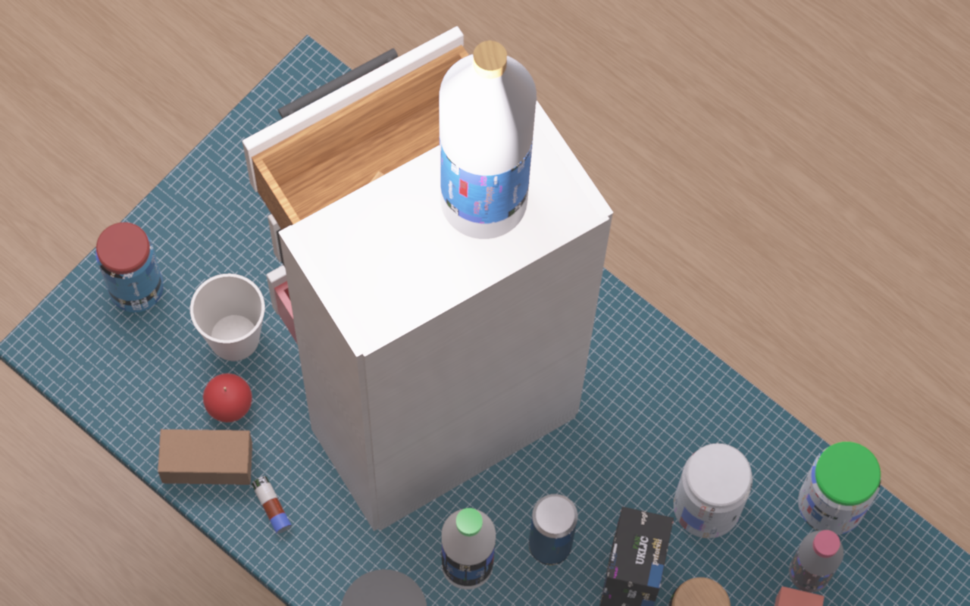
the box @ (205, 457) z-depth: 284 cm
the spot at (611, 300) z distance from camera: 297 cm
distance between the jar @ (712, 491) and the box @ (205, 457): 61 cm
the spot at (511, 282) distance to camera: 233 cm
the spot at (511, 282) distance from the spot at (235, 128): 83 cm
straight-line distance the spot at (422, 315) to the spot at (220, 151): 83 cm
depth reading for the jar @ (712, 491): 274 cm
